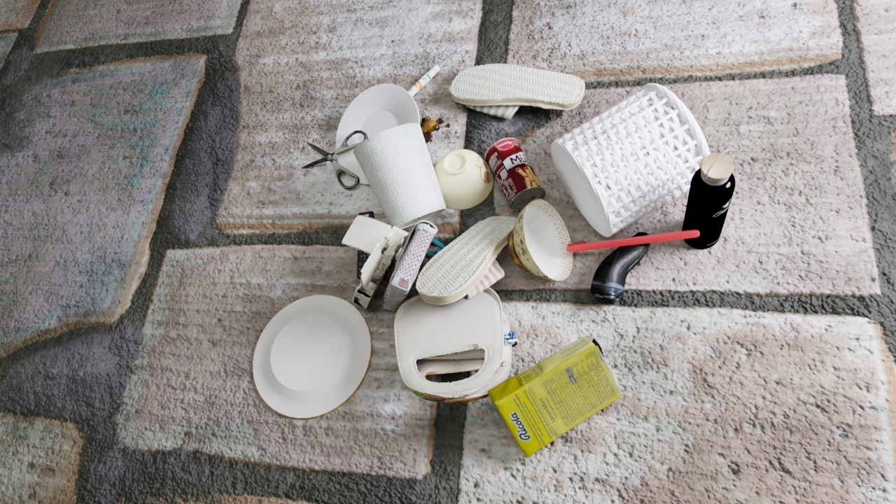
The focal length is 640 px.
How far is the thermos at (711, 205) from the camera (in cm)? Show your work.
Edge pixels: (726, 150), (698, 248)
True size across the view ≈ 15.6 cm
Size in pixels = √((726 - 698)² + (248 - 150)²) = 102 px
Depth = focal length · true size / size in pixels = 640 · 15.6 / 102 = 97.9 cm
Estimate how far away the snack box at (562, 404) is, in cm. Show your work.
Edge pixels: (507, 425), (607, 364)
True size across the view ≈ 17.8 cm
Size in pixels = √((607 - 507)² + (425 - 364)²) = 117 px
Depth = focal length · true size / size in pixels = 640 · 17.8 / 117 = 97.4 cm
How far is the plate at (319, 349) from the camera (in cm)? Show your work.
Edge pixels: (312, 296), (312, 418)
True size across the view ≈ 21.9 cm
Size in pixels = 418 - 296 = 122 px
Depth = focal length · true size / size in pixels = 640 · 21.9 / 122 = 114.9 cm
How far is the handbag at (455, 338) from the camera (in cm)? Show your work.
Edge pixels: (394, 339), (516, 339)
True size across the view ≈ 19.7 cm
Size in pixels = 516 - 394 = 122 px
Depth = focal length · true size / size in pixels = 640 · 19.7 / 122 = 103.3 cm
